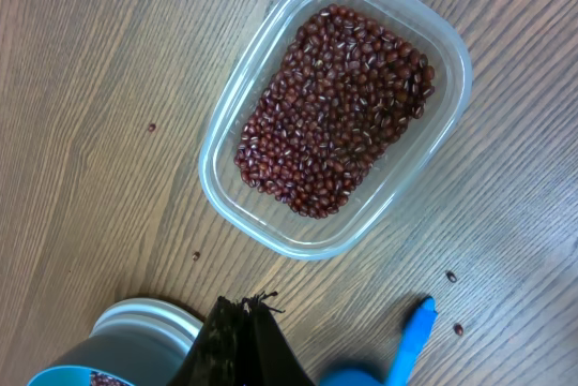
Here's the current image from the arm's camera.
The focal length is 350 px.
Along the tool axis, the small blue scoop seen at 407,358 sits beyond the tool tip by 14.2cm.
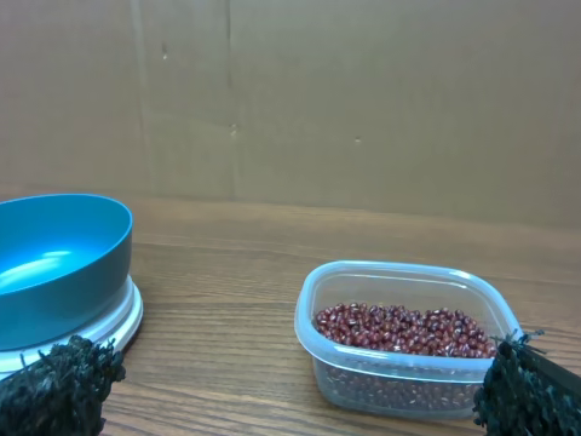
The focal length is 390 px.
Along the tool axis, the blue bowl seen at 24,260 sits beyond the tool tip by 25.1cm.
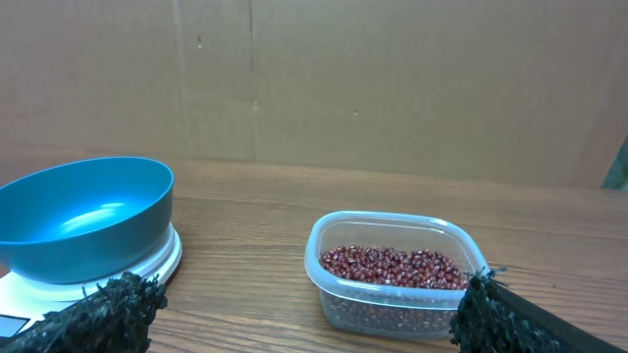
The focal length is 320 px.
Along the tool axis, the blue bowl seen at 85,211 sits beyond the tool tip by 25.0cm.
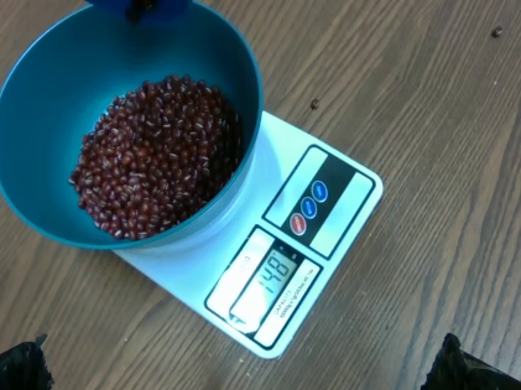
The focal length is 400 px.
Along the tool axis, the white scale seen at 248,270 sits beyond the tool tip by 16.5cm.
